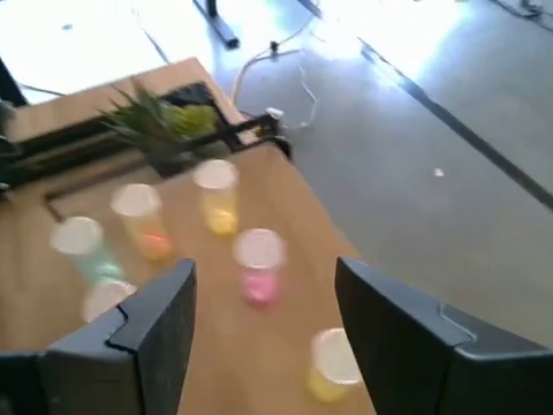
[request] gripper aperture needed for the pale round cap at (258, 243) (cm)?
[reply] 2.9
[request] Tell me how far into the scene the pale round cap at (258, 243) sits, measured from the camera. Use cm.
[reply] 21.6
